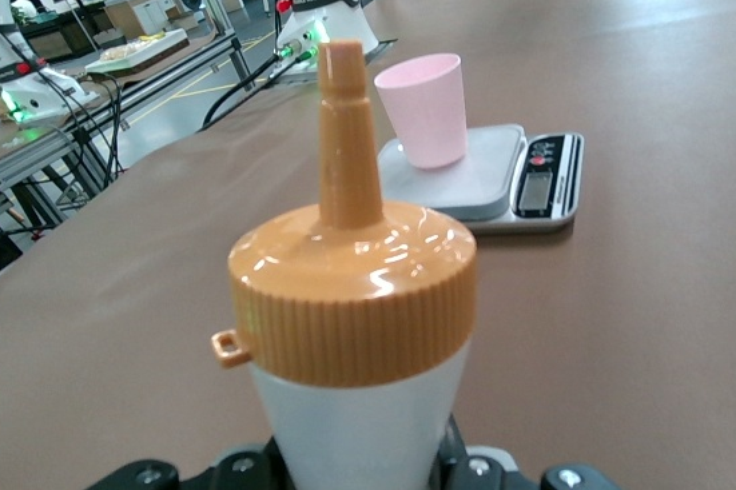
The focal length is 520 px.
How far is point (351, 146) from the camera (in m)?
0.098
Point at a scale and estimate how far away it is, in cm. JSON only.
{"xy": [516, 182], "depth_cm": 44.0}
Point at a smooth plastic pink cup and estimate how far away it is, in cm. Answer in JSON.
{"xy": [421, 88], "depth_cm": 41.5}
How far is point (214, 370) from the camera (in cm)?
38.5
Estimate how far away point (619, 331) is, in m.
0.317
